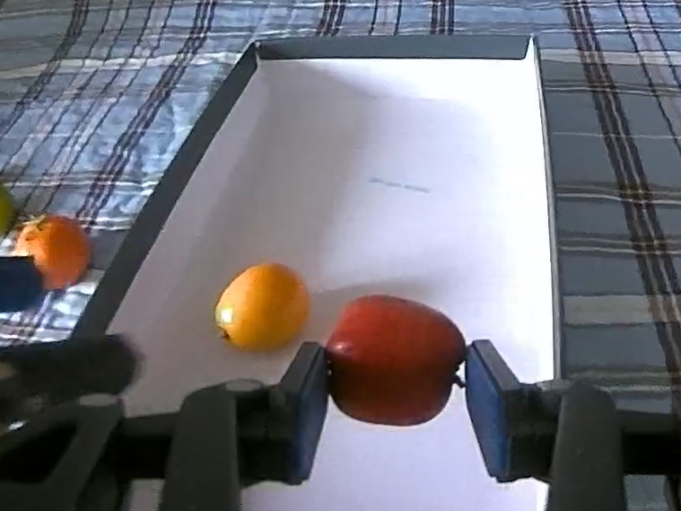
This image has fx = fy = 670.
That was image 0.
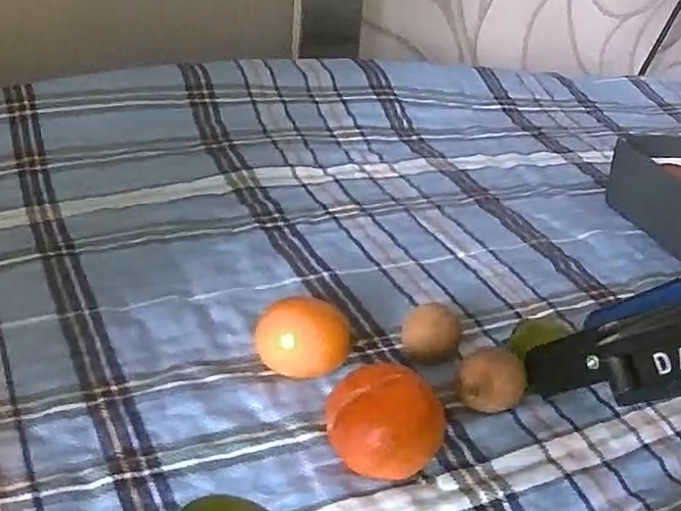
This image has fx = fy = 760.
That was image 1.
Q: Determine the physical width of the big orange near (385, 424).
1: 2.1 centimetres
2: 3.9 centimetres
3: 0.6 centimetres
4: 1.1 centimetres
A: 2
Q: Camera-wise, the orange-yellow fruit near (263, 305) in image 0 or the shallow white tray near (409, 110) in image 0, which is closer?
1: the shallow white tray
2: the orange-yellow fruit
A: 2
